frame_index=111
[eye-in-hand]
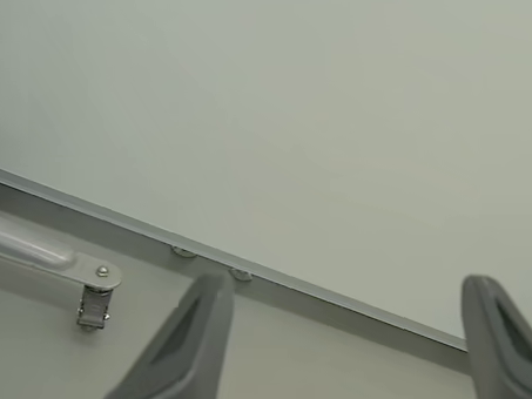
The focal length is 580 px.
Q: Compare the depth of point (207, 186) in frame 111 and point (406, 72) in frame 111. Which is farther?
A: Point (207, 186) in frame 111.
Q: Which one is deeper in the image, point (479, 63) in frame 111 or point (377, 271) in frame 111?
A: Point (377, 271) in frame 111.
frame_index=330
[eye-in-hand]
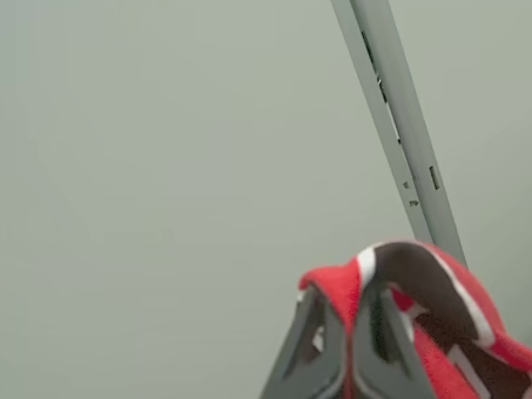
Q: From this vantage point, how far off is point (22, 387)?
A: 53.7 centimetres.
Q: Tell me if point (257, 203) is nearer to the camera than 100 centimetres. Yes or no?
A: Yes.
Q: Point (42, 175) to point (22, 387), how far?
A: 19.7 centimetres.
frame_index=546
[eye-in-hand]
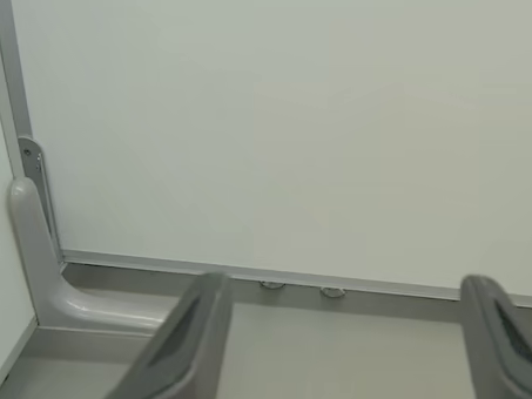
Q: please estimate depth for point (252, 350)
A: 76.8 centimetres.
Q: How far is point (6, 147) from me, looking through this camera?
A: 60.2 centimetres.
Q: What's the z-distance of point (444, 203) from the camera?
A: 71.9 centimetres.
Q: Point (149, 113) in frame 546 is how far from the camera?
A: 69.8 centimetres.
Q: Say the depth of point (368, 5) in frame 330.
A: 73.1 centimetres.
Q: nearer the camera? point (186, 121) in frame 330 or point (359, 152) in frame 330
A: Point (186, 121) in frame 330.
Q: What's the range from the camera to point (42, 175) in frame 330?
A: 54.0 centimetres.
